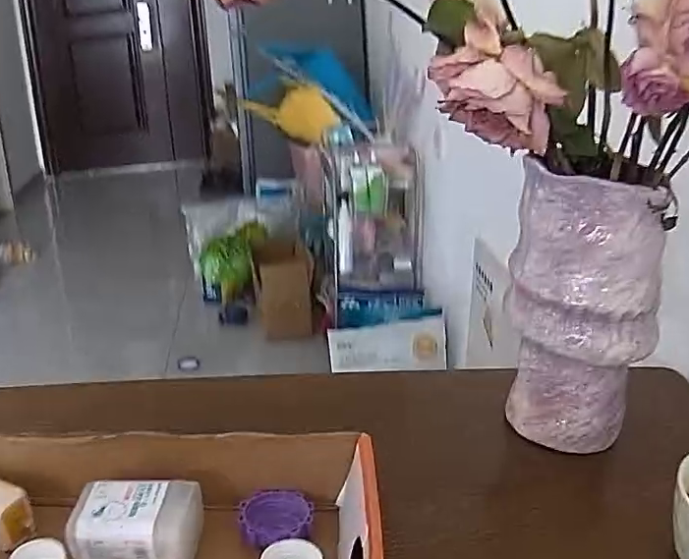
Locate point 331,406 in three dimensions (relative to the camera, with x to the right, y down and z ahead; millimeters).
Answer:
(-11, 114, 657)

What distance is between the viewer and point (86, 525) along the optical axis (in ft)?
1.424

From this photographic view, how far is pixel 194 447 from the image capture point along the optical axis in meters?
0.492

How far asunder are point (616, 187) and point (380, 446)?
0.935ft

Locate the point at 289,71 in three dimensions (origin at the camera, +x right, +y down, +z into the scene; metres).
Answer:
(-0.177, -0.783, 2.667)

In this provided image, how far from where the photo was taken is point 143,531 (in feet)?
1.415

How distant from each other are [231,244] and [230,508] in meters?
2.163

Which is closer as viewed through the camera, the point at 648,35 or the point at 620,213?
the point at 648,35

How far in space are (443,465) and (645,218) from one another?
25.4cm

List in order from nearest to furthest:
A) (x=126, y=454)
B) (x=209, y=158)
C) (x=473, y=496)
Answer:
(x=126, y=454), (x=473, y=496), (x=209, y=158)

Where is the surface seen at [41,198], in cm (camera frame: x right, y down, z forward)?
(-177.8, -53.6, 413.7)

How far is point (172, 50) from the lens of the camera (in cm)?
443.2

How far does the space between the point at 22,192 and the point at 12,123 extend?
1.555 ft

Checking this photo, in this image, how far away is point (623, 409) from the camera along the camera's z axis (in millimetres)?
606

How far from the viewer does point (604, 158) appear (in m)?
0.514

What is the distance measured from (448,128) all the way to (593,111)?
1.325 meters

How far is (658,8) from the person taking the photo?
383mm

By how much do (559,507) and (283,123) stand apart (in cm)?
232.7

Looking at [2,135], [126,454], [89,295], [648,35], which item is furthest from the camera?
[2,135]

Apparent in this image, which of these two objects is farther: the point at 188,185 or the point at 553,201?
the point at 188,185

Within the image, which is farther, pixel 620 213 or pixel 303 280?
pixel 303 280

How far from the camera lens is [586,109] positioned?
520mm

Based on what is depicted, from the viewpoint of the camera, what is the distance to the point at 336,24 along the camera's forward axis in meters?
2.885
